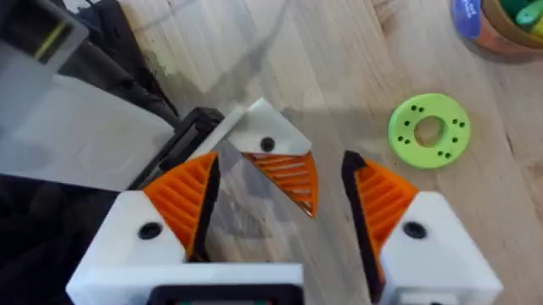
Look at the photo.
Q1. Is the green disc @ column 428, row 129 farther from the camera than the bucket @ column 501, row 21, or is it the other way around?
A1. the green disc

